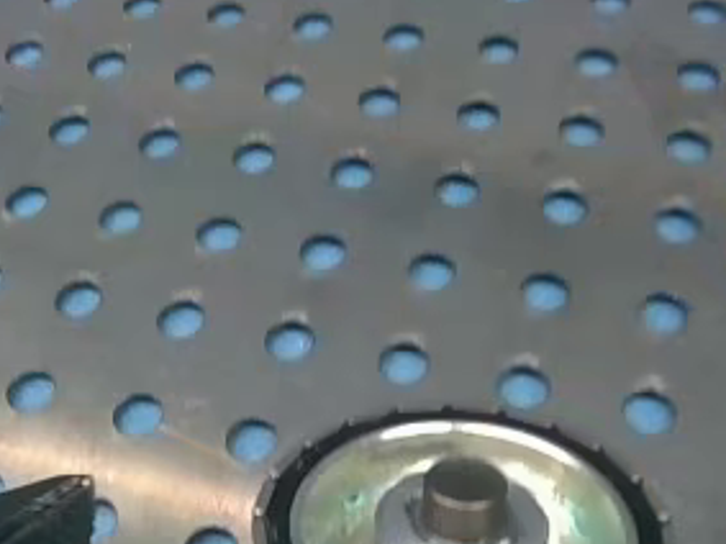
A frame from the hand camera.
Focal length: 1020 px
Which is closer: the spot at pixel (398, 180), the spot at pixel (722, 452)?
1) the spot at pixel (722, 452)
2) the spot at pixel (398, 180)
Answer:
1) the spot at pixel (722, 452)
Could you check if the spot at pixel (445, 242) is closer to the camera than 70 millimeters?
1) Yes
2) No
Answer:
2) No
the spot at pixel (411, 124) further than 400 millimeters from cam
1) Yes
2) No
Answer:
2) No
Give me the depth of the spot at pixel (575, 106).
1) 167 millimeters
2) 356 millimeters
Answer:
1) 167 millimeters
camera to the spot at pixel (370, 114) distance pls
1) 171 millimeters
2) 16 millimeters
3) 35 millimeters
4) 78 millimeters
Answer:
1) 171 millimeters
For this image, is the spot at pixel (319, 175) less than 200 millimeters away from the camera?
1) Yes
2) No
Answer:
1) Yes
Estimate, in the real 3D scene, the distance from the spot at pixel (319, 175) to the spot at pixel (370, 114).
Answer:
18 millimeters.
